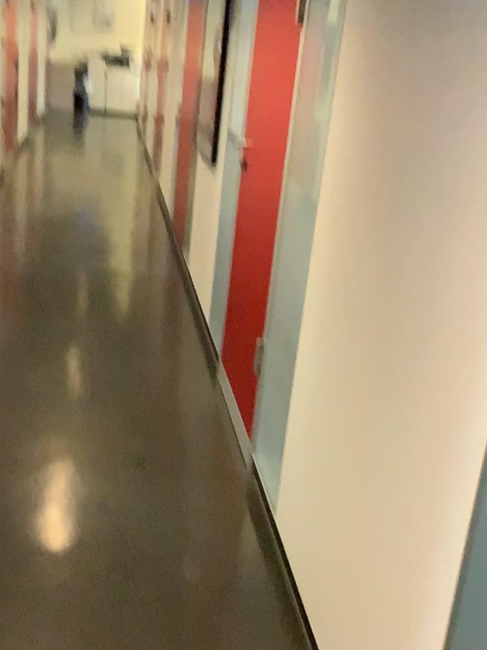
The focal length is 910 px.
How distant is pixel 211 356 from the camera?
421cm

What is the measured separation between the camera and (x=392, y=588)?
1.69 m

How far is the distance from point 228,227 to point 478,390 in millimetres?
2679

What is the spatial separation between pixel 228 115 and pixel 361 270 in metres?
2.36

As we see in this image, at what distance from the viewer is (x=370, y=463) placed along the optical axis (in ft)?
6.16

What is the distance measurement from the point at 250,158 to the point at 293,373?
49.2 inches

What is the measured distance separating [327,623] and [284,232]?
136cm

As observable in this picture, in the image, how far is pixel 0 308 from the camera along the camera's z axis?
480cm

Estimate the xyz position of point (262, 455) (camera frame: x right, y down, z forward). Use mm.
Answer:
(63, 422, 2944)

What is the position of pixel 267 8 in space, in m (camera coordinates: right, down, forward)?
(0.09, -1.16, 3.45)

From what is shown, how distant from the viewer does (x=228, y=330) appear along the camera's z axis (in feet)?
12.4

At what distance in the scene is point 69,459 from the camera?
10.6ft

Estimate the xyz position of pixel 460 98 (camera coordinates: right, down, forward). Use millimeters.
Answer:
(361, -375, 1556)

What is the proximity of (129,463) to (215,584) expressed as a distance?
2.60ft

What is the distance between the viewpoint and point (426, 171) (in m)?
1.69

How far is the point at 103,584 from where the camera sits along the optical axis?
2499 millimetres

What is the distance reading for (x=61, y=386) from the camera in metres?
3.87
